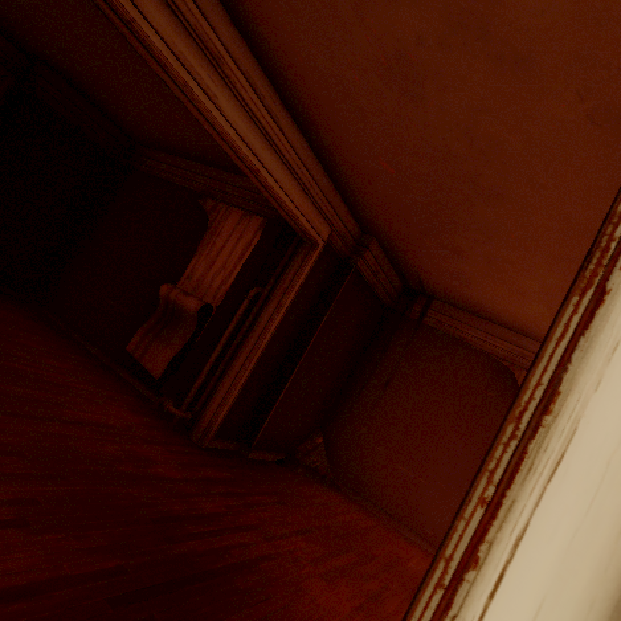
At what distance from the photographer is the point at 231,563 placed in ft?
10.6

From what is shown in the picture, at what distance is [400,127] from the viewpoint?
150 inches

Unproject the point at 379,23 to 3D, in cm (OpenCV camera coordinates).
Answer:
(47, -193, 291)

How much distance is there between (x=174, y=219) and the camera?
307 inches

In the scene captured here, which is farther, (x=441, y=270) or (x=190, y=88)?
(x=441, y=270)

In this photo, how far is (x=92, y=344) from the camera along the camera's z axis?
7.50 meters

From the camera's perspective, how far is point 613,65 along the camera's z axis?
2.29m

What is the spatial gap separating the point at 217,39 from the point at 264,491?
4760 mm

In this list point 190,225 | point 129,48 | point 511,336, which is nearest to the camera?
point 129,48

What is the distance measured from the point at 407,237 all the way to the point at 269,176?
219 centimetres

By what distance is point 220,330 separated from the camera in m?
6.42

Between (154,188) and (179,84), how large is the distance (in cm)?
508

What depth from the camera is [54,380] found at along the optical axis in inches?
201

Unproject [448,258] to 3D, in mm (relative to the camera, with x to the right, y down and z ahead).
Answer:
(1915, -708, 5822)

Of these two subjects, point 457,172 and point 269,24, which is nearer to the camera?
point 269,24

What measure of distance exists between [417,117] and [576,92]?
126cm

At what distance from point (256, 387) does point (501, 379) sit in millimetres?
4074

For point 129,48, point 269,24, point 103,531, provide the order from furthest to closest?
point 129,48
point 269,24
point 103,531

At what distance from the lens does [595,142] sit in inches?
110

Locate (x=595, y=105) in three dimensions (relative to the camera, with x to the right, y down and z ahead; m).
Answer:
(1.74, -1.25, 2.56)

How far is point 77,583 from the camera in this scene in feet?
7.45

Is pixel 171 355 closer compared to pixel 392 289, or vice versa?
pixel 171 355

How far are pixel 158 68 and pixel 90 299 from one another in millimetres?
5493
